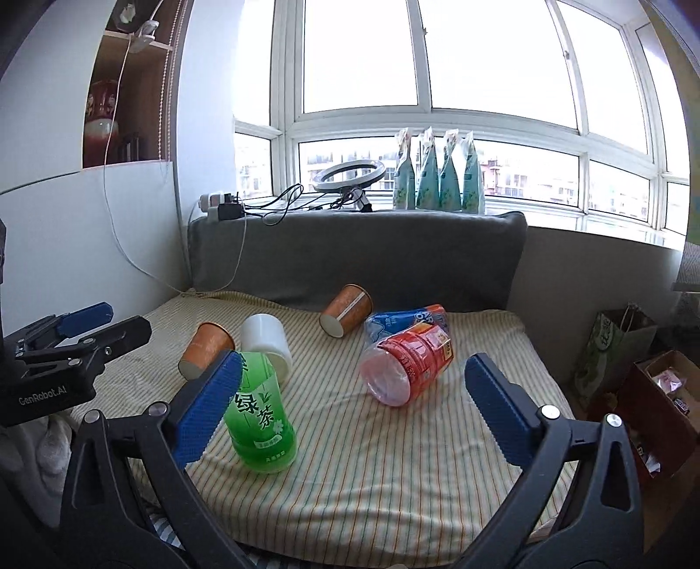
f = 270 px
Taking point (232,85) as the closer one, how much farther is point (522,149) (mm)? No need to be exact. Answer in JSON.
Answer:
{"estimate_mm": 268}
How far is point (248,257) to point (232,85) (mm)? No need to be exact. Answer in JSON.
Answer:
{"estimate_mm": 722}
Straight-line distance, point (387,226) to point (288,385) (mm)? No need to be exact. Answer in JSON.
Answer:
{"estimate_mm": 350}
What distance is point (288,385) from the camera at (mm)? No need to be exact. Answer in JSON.
Answer:
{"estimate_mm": 342}
